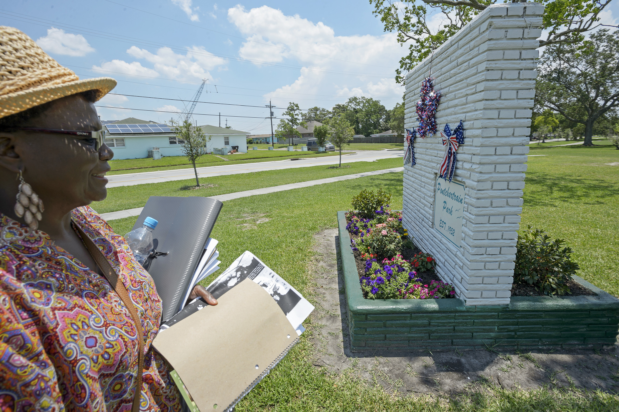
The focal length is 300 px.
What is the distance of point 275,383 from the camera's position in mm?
2664

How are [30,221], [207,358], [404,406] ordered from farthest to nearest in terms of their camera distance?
[404,406] > [207,358] > [30,221]

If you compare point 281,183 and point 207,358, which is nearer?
point 207,358

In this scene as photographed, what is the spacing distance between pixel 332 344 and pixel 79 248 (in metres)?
2.59

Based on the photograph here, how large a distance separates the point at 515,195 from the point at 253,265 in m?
2.41

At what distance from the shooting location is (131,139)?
1281 inches

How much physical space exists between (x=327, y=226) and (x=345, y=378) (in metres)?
4.53

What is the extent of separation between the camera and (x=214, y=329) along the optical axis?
131cm

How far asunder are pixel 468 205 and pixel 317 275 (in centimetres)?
246

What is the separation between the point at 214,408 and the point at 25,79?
4.12 feet

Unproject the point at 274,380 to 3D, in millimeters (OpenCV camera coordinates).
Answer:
(-307, 1548, 2703)

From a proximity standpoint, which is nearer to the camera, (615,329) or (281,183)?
(615,329)

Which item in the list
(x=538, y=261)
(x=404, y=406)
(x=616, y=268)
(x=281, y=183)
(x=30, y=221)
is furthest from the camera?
(x=281, y=183)

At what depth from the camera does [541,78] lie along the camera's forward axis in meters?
38.1

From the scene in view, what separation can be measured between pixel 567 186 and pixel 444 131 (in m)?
11.3

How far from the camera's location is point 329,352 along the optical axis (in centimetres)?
302

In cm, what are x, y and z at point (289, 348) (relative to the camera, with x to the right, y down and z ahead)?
(-9, 67, 142)

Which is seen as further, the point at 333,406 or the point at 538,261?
the point at 538,261

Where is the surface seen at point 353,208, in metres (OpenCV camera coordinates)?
(1.14, 0.06, 7.84)

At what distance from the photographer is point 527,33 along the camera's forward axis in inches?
98.4

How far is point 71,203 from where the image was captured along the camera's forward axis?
1.05 meters

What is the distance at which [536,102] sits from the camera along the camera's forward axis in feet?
117

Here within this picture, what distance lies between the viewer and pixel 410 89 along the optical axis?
5.11 meters
